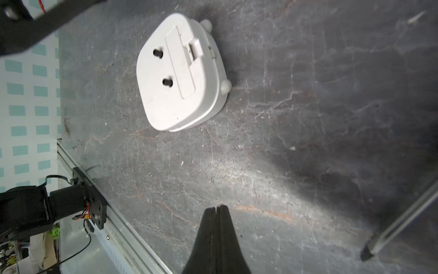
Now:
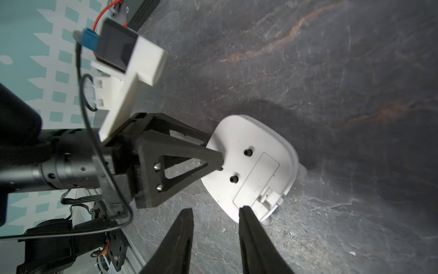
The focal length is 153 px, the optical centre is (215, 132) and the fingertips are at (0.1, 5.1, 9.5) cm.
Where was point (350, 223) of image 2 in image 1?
[290, 119]
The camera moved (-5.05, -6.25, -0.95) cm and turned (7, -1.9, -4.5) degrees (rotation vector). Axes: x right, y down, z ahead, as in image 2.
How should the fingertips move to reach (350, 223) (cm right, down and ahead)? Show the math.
In image 1: (290, 119)
Lens distortion: small
Without the rotation = (290, 119) rotated by (-7, 1.9, 4.5) degrees = (296, 144)
Parallax in y = 144 - 223 = -79 px
Pixels from centre = 144 - 132 = 12 px
Depth = (focal length * move down - pixels from centre * move ahead) / parallax = (153 * (-6.25) - 12 * (-0.95)) / (-79) = (-956.25 - (-11.4)) / (-79) = -944.85 / (-79) = 12.0 cm
Right of the camera ≈ 10.6 cm
Down from the camera ≈ 6.7 cm
Offset = (right, down, depth) - fingertips = (10.6, 6.7, 12.0) - (0.1, 5.1, 9.5) = (10.5, 1.6, 2.5) cm
Between the fingers? no
